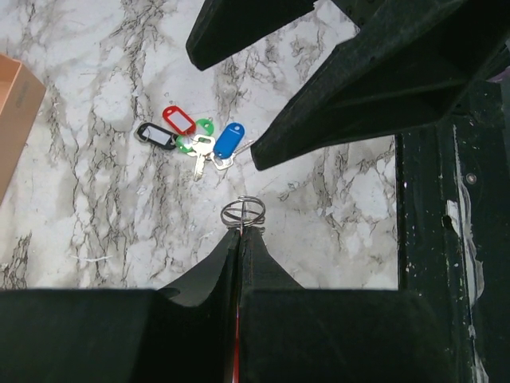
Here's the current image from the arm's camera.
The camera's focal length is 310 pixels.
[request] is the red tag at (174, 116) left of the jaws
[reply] yes
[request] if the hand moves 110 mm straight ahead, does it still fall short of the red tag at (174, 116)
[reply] yes
